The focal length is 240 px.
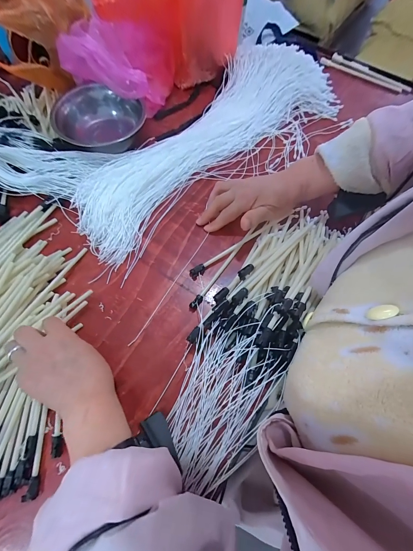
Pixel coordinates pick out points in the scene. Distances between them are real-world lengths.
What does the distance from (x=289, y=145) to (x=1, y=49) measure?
0.654m

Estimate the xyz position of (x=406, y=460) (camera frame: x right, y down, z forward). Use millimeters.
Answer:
(106, 98, 111)

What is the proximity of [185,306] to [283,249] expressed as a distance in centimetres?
16.7

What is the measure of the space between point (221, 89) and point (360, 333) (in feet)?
1.828

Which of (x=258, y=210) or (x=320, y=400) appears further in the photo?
(x=258, y=210)

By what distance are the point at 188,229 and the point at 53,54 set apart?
0.373 meters

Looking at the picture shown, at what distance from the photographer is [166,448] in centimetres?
22.3

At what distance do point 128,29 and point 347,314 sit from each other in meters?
0.596

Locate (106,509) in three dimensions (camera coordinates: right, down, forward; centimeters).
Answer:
(-7.5, 17.5, 15.8)

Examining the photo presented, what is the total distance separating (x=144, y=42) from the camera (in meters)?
0.513

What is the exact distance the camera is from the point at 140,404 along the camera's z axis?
29.2cm

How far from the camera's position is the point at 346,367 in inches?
6.57

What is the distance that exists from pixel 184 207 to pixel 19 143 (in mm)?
283

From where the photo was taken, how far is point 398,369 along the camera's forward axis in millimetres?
144

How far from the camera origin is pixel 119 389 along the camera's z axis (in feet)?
0.992

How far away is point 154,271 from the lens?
377 mm

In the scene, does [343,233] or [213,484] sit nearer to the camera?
[213,484]

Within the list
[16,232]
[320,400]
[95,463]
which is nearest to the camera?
[320,400]

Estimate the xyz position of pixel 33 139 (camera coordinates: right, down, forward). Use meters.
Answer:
(-0.286, -0.219, 0.429)

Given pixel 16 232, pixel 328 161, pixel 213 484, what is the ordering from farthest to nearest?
pixel 16 232
pixel 328 161
pixel 213 484

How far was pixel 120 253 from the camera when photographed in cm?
38.3

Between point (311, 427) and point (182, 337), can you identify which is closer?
point (311, 427)

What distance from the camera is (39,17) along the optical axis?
43.7cm
